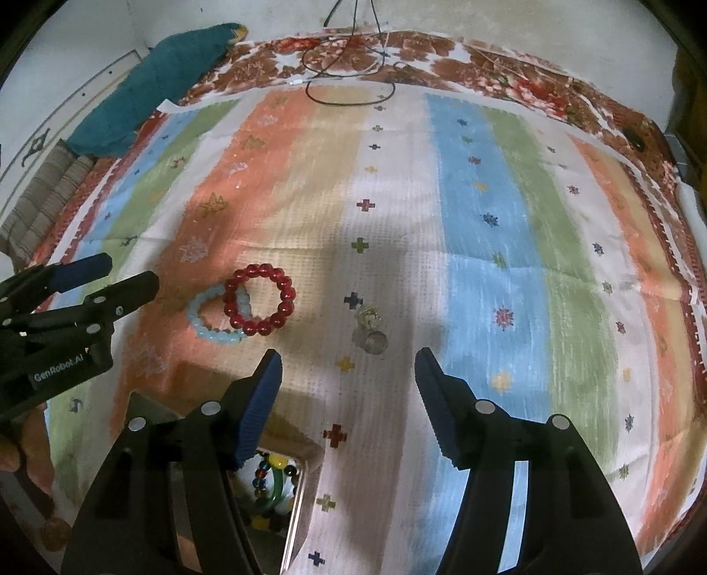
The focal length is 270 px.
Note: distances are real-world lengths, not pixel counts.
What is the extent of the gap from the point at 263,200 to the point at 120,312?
228 mm

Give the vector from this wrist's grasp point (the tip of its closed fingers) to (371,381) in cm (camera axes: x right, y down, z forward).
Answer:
(1.4, 3.5, 7.4)

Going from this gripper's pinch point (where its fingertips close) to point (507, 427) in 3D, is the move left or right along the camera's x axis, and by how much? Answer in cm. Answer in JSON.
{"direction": "right", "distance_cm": 4.5}

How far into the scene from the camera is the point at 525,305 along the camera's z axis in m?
0.222

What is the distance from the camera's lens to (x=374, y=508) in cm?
15.5

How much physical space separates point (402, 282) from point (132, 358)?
0.282 meters

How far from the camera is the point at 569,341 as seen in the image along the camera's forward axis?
204 millimetres

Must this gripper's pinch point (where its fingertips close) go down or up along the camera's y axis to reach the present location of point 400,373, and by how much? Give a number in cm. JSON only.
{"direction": "down", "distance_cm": 2.9}

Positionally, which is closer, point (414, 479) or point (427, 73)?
point (414, 479)

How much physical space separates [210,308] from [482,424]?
24.4 centimetres

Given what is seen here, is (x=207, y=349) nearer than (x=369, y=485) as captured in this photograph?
No

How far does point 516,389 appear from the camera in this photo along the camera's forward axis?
0.191m

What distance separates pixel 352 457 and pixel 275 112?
19.85 inches

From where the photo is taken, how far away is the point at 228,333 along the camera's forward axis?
0.225m

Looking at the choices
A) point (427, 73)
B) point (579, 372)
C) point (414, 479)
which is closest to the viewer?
point (414, 479)

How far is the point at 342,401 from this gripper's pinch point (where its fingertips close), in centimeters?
8.5

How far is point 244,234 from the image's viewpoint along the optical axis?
27.6cm

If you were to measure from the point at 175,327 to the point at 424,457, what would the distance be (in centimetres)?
25.1

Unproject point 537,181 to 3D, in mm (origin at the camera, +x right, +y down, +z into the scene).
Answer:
(267, -157, 305)

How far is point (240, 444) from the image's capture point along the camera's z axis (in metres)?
0.066

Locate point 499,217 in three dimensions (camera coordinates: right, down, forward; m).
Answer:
(0.167, -0.081, 0.269)

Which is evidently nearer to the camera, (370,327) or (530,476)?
(530,476)

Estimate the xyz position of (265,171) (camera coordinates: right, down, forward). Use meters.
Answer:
(-0.113, -0.153, 0.319)

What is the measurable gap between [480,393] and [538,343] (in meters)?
0.078

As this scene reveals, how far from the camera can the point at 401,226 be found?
0.876 feet

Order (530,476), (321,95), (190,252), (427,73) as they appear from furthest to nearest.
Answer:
(427,73)
(321,95)
(190,252)
(530,476)

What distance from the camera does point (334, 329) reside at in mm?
225
